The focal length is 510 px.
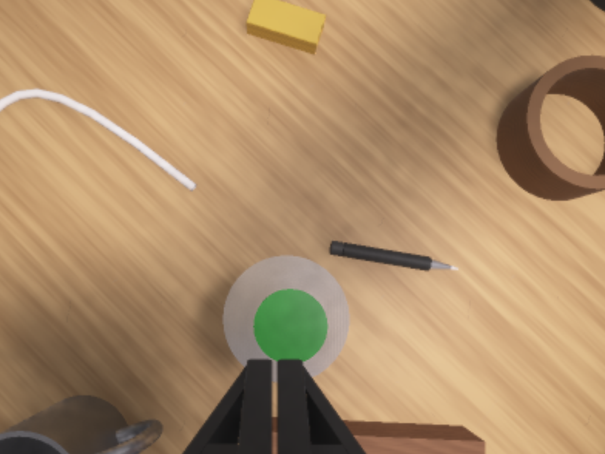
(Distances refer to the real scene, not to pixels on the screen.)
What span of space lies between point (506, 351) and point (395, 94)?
0.214 m

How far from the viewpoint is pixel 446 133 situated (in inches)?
16.11

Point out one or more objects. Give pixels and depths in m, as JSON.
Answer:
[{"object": "pen", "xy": [388, 257], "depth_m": 0.383}, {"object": "bottle", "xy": [286, 314], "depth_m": 0.206}]

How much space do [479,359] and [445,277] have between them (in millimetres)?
66

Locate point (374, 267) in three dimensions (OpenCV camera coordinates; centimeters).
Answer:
(5.4, 3.1, 39.3)

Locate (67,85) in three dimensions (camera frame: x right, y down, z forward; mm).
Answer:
(-183, -109, 395)

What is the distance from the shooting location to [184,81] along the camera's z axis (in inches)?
15.80

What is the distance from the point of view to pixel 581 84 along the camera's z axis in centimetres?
39.7

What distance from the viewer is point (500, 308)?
0.395m

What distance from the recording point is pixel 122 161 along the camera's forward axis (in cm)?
39.0

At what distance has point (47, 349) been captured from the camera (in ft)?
1.213

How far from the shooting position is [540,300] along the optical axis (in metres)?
0.398

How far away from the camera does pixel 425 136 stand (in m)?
0.408
